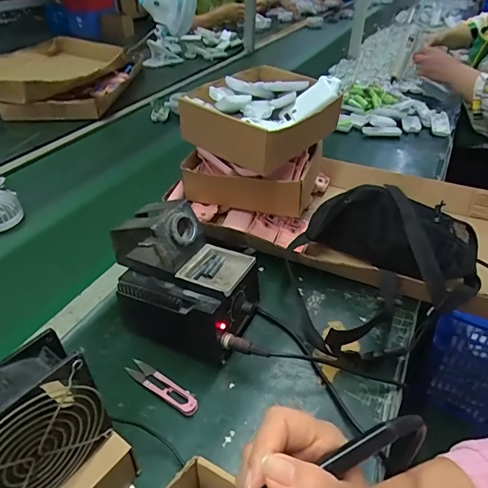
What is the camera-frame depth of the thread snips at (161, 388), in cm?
47.0
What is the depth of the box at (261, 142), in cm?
68.4
